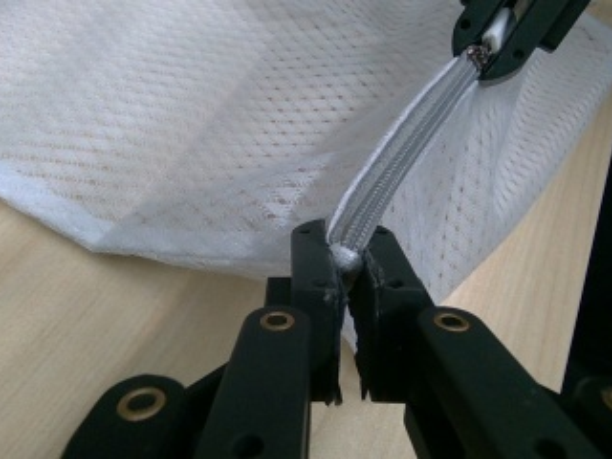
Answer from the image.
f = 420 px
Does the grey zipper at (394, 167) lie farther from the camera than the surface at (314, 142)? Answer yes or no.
No
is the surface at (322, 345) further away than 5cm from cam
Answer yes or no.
Yes
